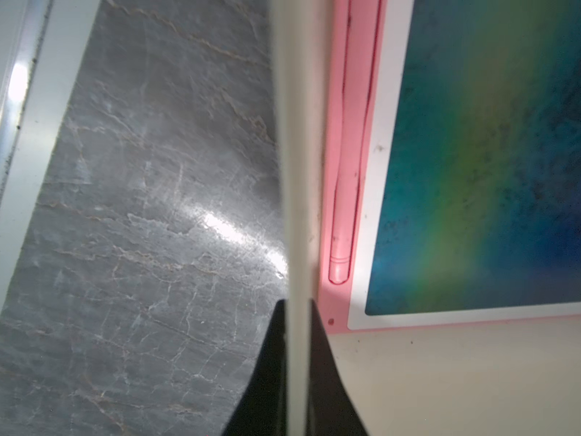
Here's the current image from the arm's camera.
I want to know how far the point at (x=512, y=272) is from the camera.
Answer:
Depth: 12.9 centimetres.
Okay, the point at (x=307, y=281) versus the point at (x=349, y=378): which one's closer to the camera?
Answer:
The nearer one is the point at (x=307, y=281).
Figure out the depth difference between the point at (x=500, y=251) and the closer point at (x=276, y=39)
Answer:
2.7 centimetres, approximately.
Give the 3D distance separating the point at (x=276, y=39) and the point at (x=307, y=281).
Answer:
That's roughly 10.4 centimetres.
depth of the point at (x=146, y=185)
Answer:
It's 12.1 centimetres away.
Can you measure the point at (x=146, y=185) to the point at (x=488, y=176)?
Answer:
Estimated: 15.7 centimetres.
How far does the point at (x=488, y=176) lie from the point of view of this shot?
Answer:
That's 10.3 centimetres.
